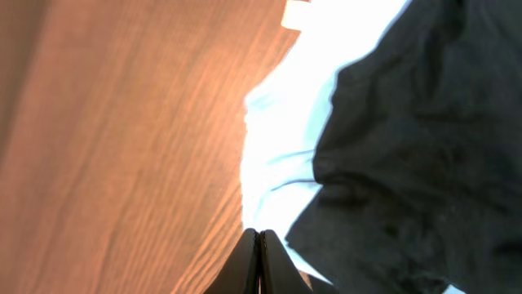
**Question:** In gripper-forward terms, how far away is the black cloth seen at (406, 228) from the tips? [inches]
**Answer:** 4.6 inches

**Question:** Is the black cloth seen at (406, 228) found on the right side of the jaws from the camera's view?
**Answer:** yes

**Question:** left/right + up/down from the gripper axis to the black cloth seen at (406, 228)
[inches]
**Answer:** 5.3 inches to the right / 3.8 inches down

